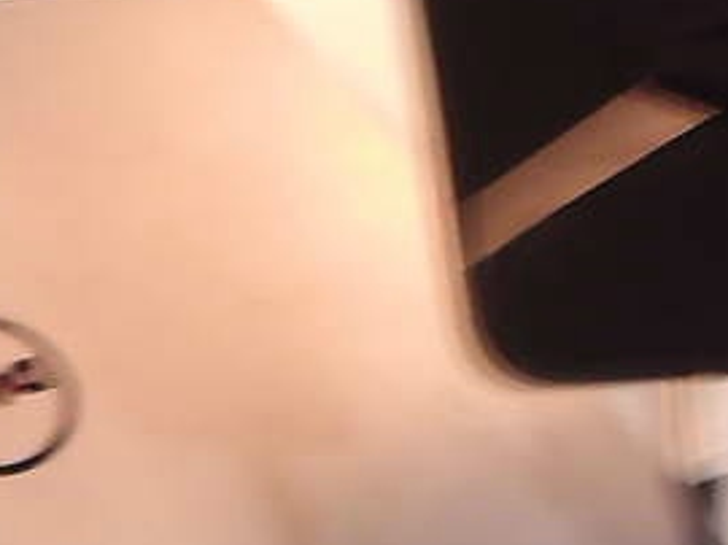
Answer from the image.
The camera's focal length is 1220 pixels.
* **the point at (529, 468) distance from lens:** 31.7 centimeters
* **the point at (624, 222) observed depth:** 24.4 centimeters
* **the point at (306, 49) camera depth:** 38.4 centimeters
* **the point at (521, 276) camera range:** 23.8 centimeters
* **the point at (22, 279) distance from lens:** 27.8 centimeters
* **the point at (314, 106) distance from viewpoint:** 36.8 centimeters
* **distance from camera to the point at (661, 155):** 24.9 centimeters
